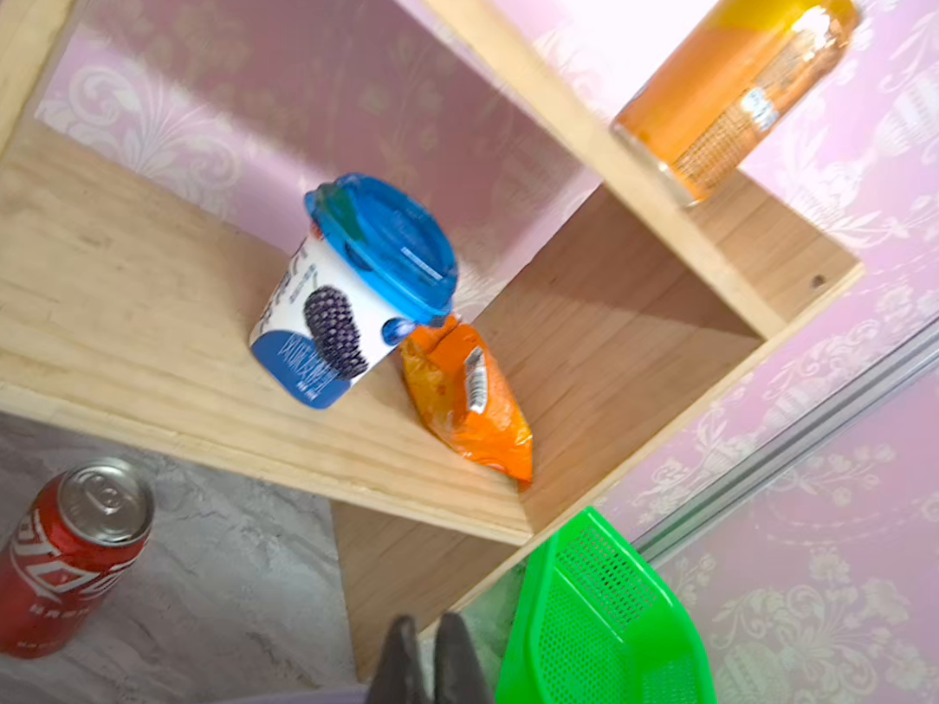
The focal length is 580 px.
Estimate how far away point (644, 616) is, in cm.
82.5
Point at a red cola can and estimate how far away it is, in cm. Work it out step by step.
Pixel: (80, 539)
Edge pixels: (17, 528), (110, 588)
Apparent span = sqrt((110 - 17)^2 + (588 - 528)^2) = 111 px
Real span ≈ 5.8 cm
Depth = focal length * real span / apparent span = 580 * 5.8 / 111 = 30.3 cm
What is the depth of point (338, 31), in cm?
43.1
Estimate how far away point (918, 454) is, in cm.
75.2
